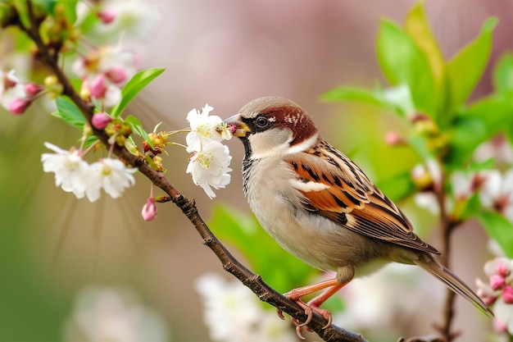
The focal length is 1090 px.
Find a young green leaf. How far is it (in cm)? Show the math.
Pixel: (469, 66)
Endpoints: (449, 110), (492, 18)
Size in the image = √((492 - 449)² + (110 - 18)²) = 102 px
Real size ≈ 5.0 cm
Depth = focal length · real size / size in the image = 1090 · 5.0 / 102 = 53.4 cm
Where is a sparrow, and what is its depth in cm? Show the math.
Pixel: (325, 205)
Endpoints: (232, 116), (492, 313)
Size in the image = √((492 - 232)² + (313 - 116)²) = 326 px
Real size ≈ 14.8 cm
Depth = focal length · real size / size in the image = 1090 · 14.8 / 326 = 49.5 cm
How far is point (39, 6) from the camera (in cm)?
36.8
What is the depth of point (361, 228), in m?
0.499
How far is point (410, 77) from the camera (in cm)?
53.5
